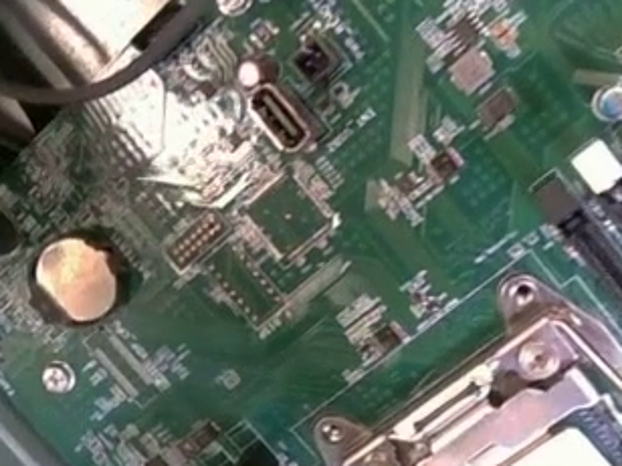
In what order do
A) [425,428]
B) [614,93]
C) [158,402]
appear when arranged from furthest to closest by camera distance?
[158,402]
[425,428]
[614,93]

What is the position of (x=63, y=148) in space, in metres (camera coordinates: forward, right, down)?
(0.193, -0.056, -0.019)

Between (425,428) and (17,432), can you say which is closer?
(425,428)

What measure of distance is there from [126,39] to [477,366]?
113 millimetres

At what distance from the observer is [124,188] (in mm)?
191

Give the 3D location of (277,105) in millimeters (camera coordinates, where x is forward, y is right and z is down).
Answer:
(164, -6, -25)

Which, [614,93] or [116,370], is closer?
[614,93]

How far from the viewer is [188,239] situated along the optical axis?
0.620 ft

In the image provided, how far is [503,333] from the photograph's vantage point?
17.5 centimetres

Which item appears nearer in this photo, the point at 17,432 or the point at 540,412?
the point at 540,412

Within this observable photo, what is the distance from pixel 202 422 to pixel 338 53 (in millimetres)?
94

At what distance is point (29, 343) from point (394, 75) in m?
0.112

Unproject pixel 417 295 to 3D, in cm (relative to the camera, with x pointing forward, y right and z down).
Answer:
(17.8, 2.4, 1.4)

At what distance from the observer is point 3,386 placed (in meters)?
0.209

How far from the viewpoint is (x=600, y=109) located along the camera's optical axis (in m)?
0.160

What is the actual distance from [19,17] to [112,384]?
92mm

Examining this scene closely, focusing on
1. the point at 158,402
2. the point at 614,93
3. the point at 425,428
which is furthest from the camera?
the point at 158,402

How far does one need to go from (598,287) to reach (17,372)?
0.474ft

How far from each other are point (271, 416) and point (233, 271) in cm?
3.7

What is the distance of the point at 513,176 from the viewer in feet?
0.551

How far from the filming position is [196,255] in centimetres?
18.9

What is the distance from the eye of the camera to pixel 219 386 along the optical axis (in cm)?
19.4

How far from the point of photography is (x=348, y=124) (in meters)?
0.175
